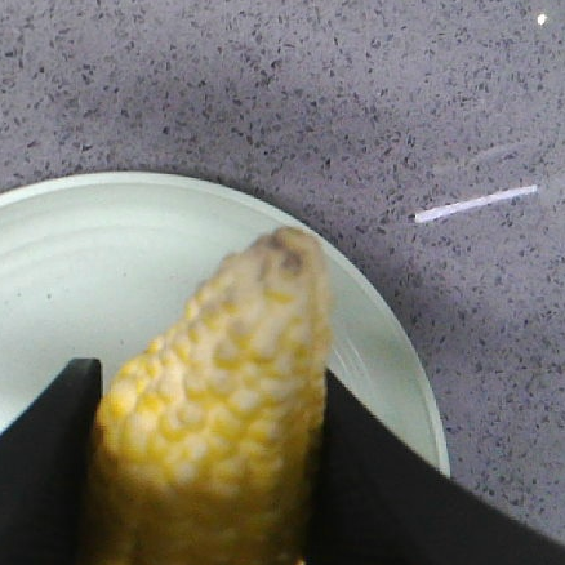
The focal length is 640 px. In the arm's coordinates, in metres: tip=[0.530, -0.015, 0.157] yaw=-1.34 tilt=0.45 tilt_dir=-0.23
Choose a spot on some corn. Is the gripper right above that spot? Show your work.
Corn: pixel (208, 434)
Going straight down, the gripper lands at: (202, 405)
Offset right in the image ≈ -0.006 m
Offset up in the image ≈ 0.004 m
Image right, in the arm's axes = (cos(yaw), sin(yaw)) = (cos(-1.34), sin(-1.34)) = (0.229, -0.973)
Image up, in the arm's axes = (-sin(yaw), cos(yaw)) = (0.973, 0.229)
Move = offset right × image right + offset up × image up = -0.006 × (0.229, -0.973) + 0.004 × (0.973, 0.229) = (0.003, 0.007) m
Goal = tip + move = (0.530, -0.015) + (0.003, 0.007) = (0.533, -0.008) m
Length of the move = √(0.003² + 0.007²) = 0.008 m
Lined up (within 0.02 m)? 0.008 < 0.02, so yes
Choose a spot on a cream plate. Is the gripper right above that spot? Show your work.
Cream plate: pixel (53, 272)
Going straight down, the gripper lands at: (202, 405)
Offset right in the image ≈ -0.027 m
Offset up in the image ≈ 0.024 m
Image right, in the arm's axes = (cos(yaw), sin(yaw)) = (cos(-1.34), sin(-1.34)) = (0.229, -0.973)
Image up, in the arm's axes = (-sin(yaw), cos(yaw)) = (0.973, 0.229)
Move = offset right × image right + offset up × image up = -0.027 × (0.229, -0.973) + 0.024 × (0.973, 0.229) = (0.017, 0.032) m
Goal = tip + move = (0.530, -0.015) + (0.017, 0.032) = (0.547, 0.017) m
Length of the move = √(0.017² + 0.032²) = 0.036 m
Lined up (within 0.02 m)? 0.036 ≥ 0.02, so no
